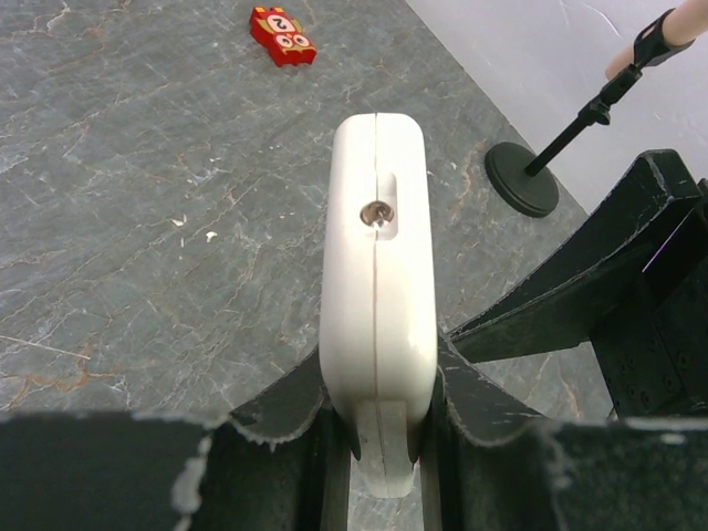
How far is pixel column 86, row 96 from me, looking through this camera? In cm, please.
about 39.1 cm
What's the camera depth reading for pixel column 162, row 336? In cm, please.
about 32.4 cm
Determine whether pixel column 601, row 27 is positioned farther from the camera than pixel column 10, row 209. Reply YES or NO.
YES
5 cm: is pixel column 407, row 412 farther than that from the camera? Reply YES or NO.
YES
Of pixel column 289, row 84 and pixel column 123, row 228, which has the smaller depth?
pixel column 123, row 228
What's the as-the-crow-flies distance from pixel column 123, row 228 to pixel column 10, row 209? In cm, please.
about 6.5 cm
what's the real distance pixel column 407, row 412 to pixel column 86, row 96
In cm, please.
about 41.1 cm
